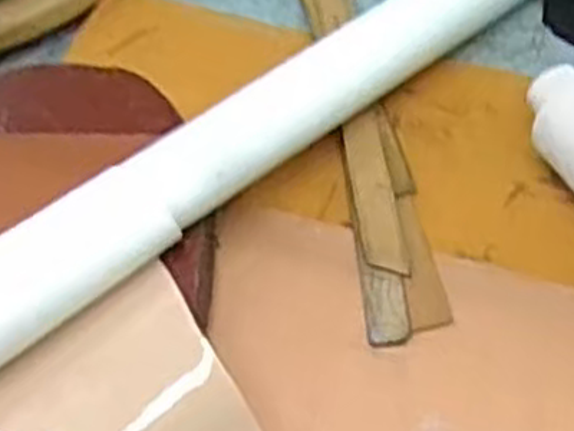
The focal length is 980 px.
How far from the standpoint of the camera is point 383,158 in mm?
579

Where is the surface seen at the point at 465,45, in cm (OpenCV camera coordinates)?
(11.5, -10.9, 62.3)

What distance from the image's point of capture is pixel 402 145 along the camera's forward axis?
1.918ft

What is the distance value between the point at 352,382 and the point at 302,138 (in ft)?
0.494

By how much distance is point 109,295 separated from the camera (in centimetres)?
51.2

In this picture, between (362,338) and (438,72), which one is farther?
(438,72)

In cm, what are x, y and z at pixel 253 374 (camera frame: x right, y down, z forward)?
(-1.7, 8.1, 50.1)

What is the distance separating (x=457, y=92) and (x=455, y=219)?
0.310ft

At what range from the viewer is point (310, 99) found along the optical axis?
57.0cm

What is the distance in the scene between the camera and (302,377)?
0.501m

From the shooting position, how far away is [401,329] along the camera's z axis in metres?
0.517

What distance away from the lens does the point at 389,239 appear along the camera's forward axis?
54.9cm

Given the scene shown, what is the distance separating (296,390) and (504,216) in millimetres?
160

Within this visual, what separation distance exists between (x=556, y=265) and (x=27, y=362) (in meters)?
0.282

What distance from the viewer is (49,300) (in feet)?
1.636

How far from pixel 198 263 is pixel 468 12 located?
23.8 cm

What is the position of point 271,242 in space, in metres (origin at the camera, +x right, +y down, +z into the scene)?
(-0.008, 0.015, 0.561)

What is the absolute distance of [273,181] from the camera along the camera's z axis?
0.586 meters

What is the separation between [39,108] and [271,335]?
21.6 cm

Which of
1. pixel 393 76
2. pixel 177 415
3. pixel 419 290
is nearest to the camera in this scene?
pixel 177 415

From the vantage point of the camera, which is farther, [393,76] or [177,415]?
[393,76]

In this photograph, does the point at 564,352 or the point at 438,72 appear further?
the point at 438,72

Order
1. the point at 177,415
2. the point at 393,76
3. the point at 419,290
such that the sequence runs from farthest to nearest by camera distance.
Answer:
the point at 393,76 > the point at 419,290 > the point at 177,415
